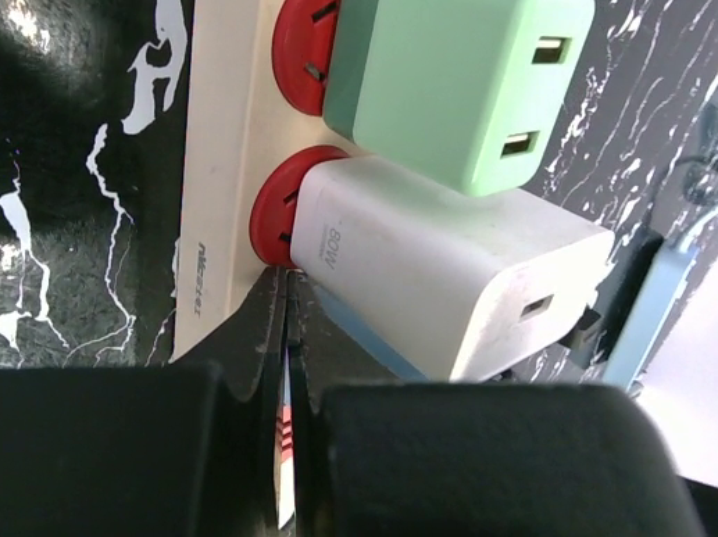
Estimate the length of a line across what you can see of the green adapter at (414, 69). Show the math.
True size ~ 4.9 cm
Edges: (333, 53), (563, 98)
Apparent size = sqrt((563 - 333)**2 + (98 - 53)**2) = 234 px
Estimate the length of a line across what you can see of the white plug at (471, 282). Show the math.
True size ~ 7.4 cm
Edges: (291, 242), (583, 308)
Apparent size = sqrt((583 - 291)**2 + (308 - 242)**2) = 299 px
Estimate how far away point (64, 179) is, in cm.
13.4
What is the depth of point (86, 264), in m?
0.149
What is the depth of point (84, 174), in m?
0.136
